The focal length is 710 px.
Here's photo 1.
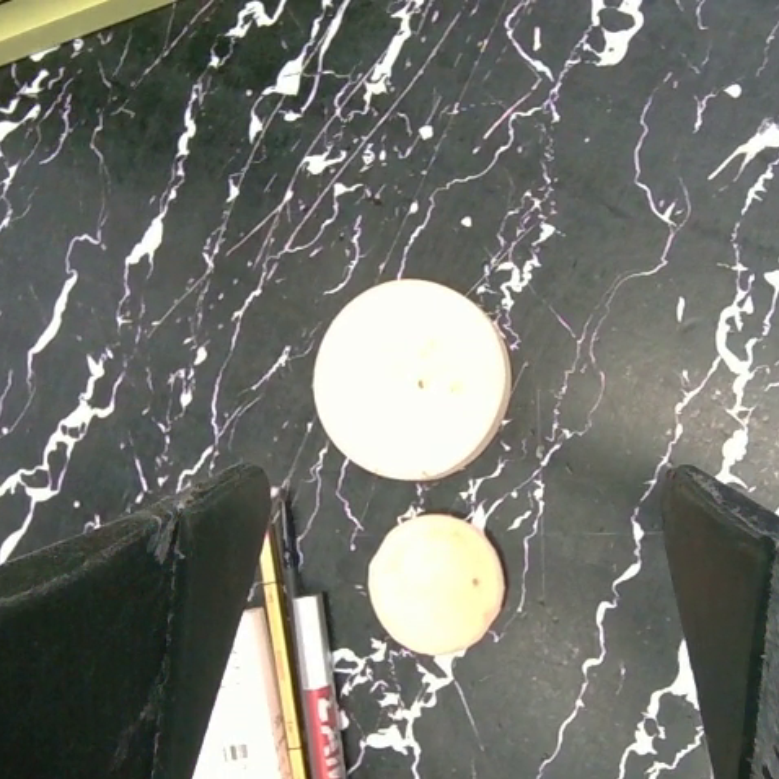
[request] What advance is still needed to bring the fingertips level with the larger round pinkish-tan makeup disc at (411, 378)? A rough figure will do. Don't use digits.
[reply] Twelve centimetres
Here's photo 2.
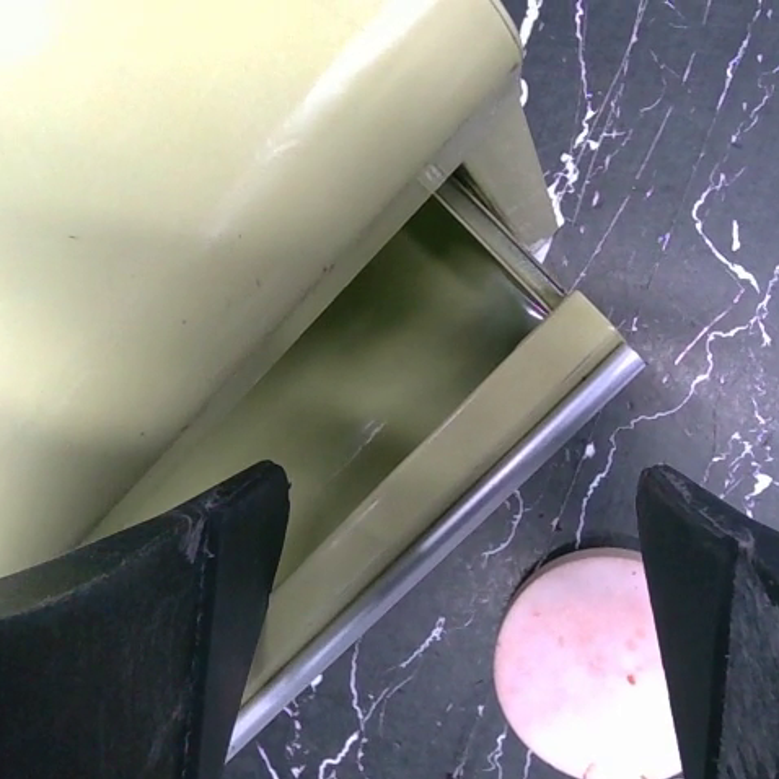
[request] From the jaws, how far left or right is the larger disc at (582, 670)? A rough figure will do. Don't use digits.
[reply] Right by four centimetres
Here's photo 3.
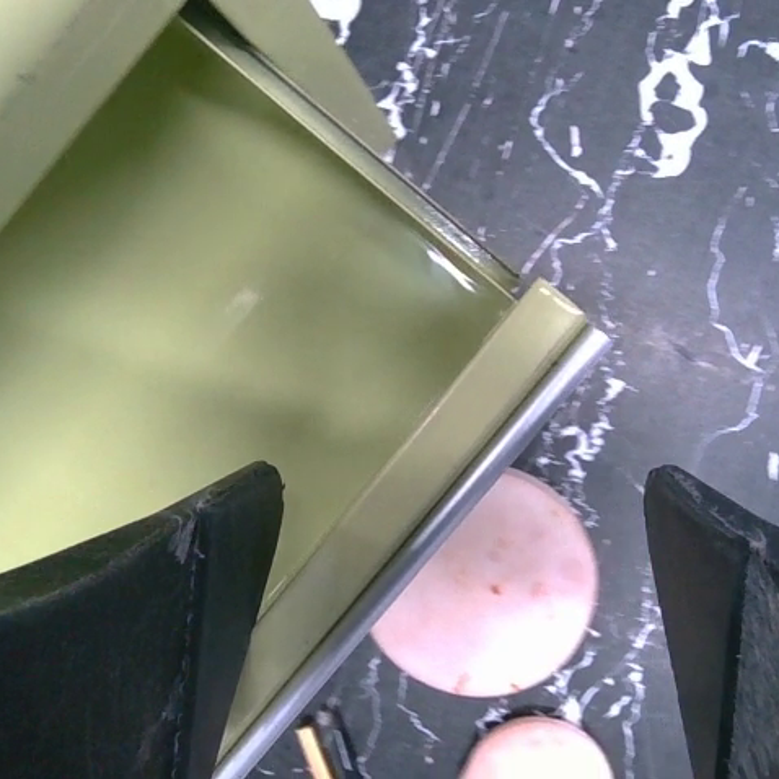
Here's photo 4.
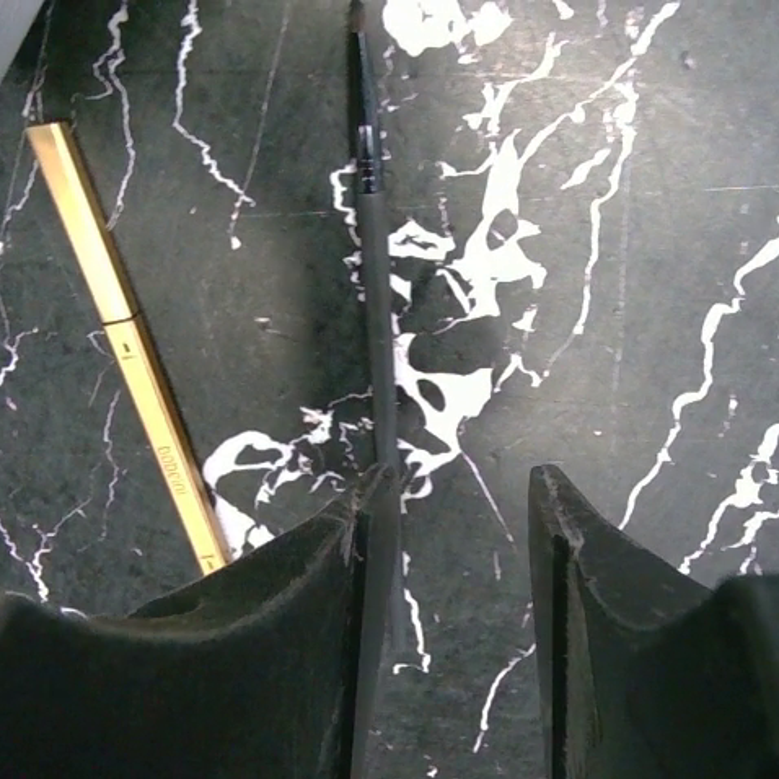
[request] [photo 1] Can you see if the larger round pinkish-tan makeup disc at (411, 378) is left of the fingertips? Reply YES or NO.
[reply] YES
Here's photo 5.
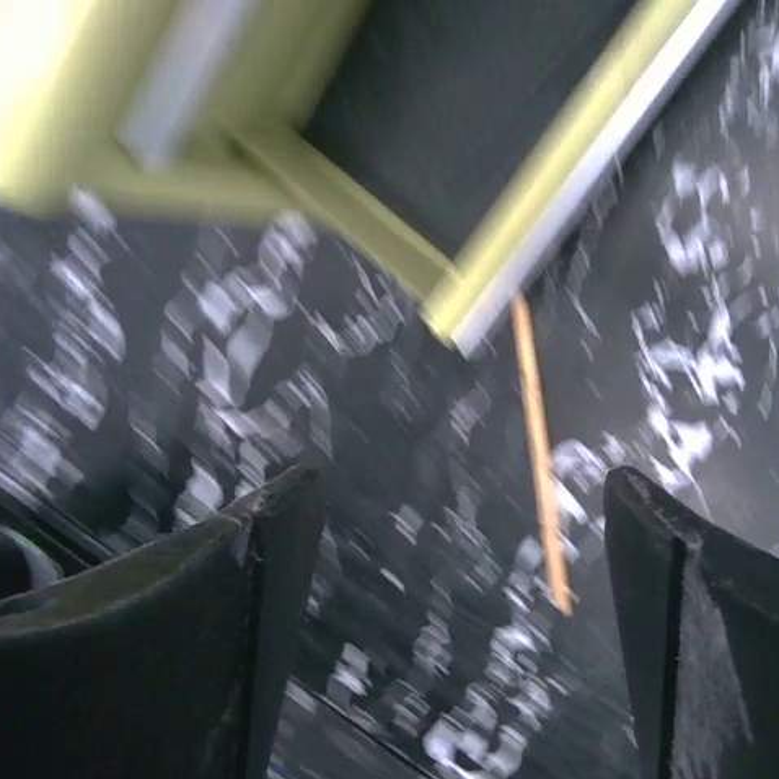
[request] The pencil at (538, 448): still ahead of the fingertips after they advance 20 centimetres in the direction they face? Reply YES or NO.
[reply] NO
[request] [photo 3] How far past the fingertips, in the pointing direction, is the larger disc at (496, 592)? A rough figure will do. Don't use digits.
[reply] Three centimetres
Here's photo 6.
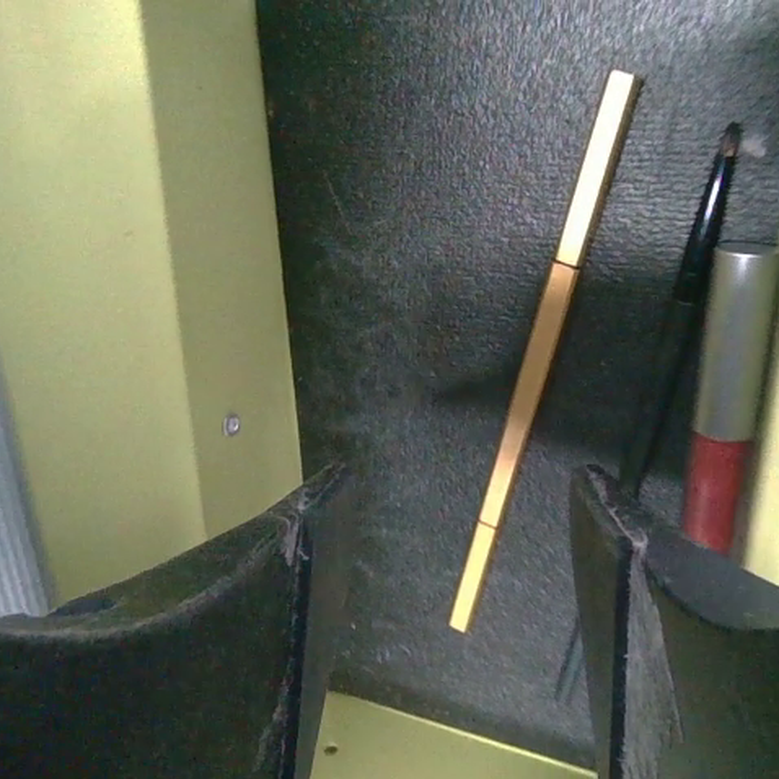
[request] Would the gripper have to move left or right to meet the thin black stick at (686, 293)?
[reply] Right
